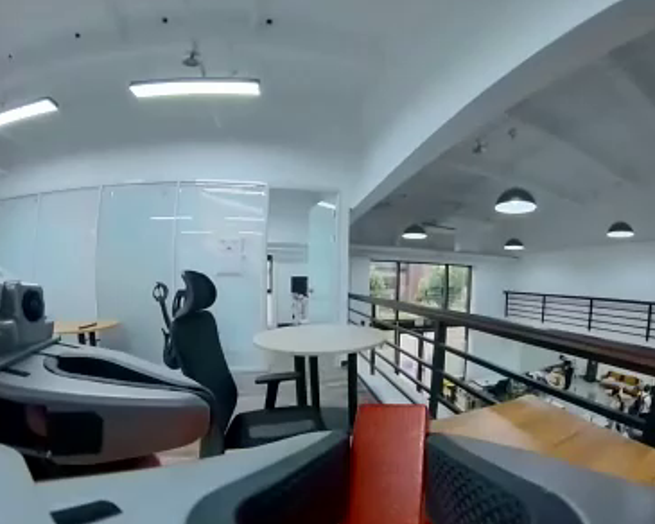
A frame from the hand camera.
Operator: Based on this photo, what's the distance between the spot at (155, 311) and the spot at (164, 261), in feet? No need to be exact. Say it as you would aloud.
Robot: Two feet.
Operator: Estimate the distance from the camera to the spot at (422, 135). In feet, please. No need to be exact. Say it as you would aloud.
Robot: Six feet.
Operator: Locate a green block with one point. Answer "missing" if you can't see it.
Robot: missing
